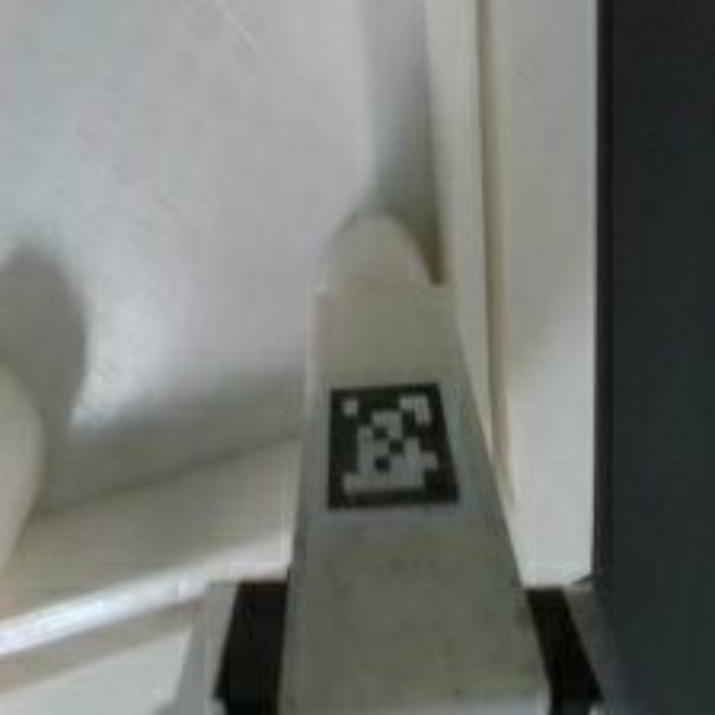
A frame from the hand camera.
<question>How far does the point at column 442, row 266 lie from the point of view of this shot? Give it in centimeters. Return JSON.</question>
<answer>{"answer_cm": 13.5}</answer>
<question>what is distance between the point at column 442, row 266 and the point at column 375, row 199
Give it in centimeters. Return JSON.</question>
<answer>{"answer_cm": 2.1}</answer>
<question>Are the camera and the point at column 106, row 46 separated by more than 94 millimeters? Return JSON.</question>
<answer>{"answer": true}</answer>
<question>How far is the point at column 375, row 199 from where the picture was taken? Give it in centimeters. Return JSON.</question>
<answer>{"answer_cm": 13.2}</answer>
